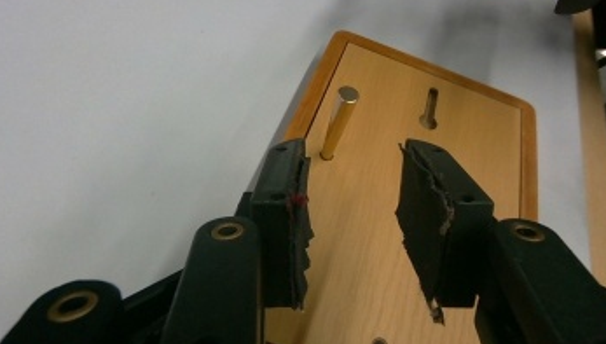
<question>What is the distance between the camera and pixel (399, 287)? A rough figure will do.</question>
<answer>approx. 14 centimeters</answer>
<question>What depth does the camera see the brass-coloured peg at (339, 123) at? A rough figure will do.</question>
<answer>approx. 14 centimeters</answer>
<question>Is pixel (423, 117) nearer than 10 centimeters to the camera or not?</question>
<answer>no</answer>
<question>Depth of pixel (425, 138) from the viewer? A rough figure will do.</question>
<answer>approx. 18 centimeters</answer>
